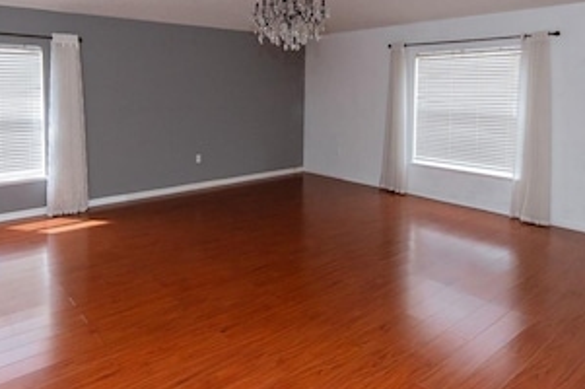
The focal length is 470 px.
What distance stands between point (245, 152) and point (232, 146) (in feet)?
0.98

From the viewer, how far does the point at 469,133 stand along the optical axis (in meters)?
6.29

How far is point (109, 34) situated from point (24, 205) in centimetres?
229

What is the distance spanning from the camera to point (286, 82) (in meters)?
7.82

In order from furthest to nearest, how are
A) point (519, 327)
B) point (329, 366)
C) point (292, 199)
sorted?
point (292, 199) > point (519, 327) > point (329, 366)

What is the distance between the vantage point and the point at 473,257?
180 inches

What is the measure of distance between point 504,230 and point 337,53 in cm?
360

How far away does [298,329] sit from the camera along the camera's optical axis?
3.13m

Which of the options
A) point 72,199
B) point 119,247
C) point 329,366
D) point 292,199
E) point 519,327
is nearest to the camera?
point 329,366

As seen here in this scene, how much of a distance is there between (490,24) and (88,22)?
4813 millimetres

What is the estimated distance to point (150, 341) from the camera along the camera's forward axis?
287cm

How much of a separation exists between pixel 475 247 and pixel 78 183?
14.0ft

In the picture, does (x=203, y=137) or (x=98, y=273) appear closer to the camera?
(x=98, y=273)

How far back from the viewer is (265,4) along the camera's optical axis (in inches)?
139

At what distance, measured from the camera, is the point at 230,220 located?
5.48 meters

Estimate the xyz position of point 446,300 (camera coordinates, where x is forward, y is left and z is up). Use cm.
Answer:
(366, -103, -69)

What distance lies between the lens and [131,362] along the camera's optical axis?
2.64m

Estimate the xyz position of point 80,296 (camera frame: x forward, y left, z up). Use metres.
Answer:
(3.35, 1.53, -0.71)

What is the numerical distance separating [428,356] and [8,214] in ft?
14.7

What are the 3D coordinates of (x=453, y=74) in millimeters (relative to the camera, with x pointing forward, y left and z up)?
(6283, -2022, 1588)

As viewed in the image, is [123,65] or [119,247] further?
[123,65]

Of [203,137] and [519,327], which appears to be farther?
[203,137]

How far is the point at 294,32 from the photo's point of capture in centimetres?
349
